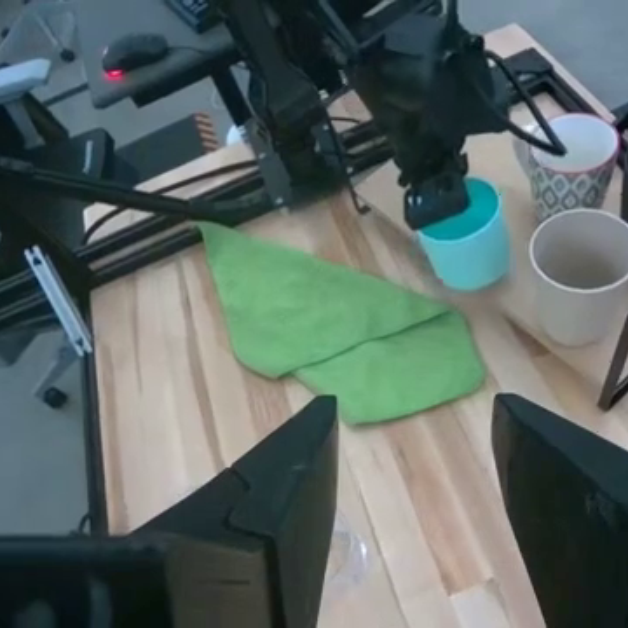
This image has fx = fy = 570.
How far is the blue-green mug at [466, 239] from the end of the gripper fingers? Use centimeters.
43.5 centimeters
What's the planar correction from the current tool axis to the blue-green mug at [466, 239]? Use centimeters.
right by 8.6 centimeters, down by 6.3 centimeters
